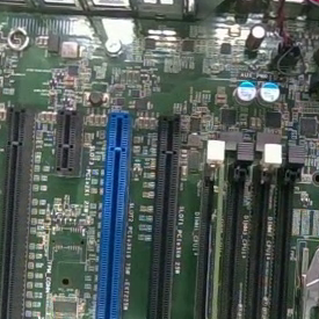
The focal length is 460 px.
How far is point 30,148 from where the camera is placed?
19.4cm

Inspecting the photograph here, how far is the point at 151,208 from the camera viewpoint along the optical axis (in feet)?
0.620

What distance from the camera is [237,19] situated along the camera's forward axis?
19.6cm

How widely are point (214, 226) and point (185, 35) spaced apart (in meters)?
0.081

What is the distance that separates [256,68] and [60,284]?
12.1 centimetres

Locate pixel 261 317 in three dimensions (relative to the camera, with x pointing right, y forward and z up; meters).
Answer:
(0.042, 0.181, -0.065)

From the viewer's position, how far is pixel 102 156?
0.193 meters

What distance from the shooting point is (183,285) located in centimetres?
18.4

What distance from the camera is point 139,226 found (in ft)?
0.617

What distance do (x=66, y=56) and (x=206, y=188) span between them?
8.1 centimetres

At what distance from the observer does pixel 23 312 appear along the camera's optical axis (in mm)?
187

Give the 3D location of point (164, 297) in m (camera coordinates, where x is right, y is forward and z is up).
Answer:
(0.002, 0.183, -0.057)

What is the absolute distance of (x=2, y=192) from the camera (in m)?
0.193

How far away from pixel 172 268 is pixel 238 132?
62mm

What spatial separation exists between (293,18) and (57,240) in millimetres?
135

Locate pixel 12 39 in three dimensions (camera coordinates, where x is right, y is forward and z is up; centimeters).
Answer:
(-6.1, 20.0, 5.0)

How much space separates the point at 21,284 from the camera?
0.188 metres

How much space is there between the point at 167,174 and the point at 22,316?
0.275 feet
